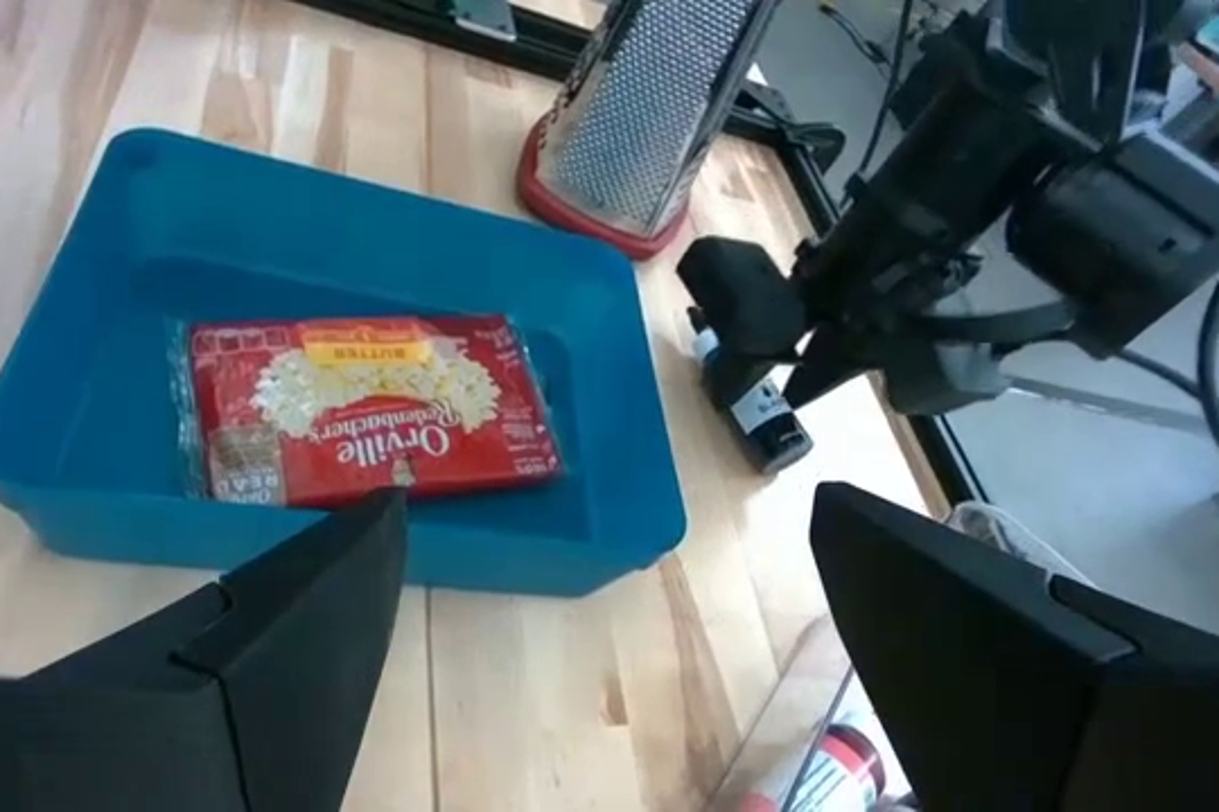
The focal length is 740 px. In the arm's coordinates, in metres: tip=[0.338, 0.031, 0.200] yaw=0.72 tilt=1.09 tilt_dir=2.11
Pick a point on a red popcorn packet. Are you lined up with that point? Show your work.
Red popcorn packet: at (339, 407)
Going straight down, the gripper lands: below the image
Error right in the image ≈ -0.053 m
Error up in the image ≈ 0.157 m
Image right, in the arm's axes = (cos(yaw), sin(yaw)) = (cos(0.72), sin(0.72)) = (0.752, 0.659)
Image up, in the arm's axes = (-sin(yaw), cos(yaw)) = (-0.659, 0.752)
Move = error right · image right + error up · image up = -0.053 · (0.752, 0.659) + 0.157 · (-0.659, 0.752) = (-0.143, 0.083) m
New position = tip + move = (0.338, 0.031) + (-0.143, 0.083) = (0.195, 0.114) m
Length of the move = √((-0.143)² + 0.083²) = 0.165 m
Lined up (within 0.02 m)? 0.165 ≥ 0.02, so no
